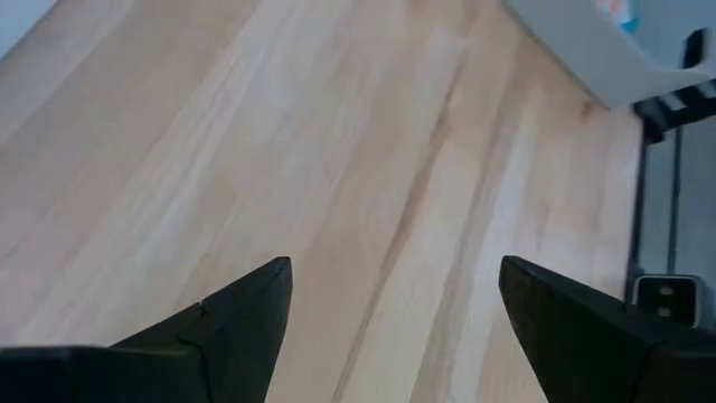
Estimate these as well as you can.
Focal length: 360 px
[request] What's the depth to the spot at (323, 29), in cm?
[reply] Somewhere near 23.6cm.
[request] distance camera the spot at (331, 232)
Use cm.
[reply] Depth: 21.2cm.
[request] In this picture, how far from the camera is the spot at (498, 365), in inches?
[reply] Depth: 9.7in.
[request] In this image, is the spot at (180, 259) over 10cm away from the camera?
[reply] Yes
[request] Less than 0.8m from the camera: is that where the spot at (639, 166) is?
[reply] Yes
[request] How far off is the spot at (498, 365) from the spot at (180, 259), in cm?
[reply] I'd say 21.1cm.
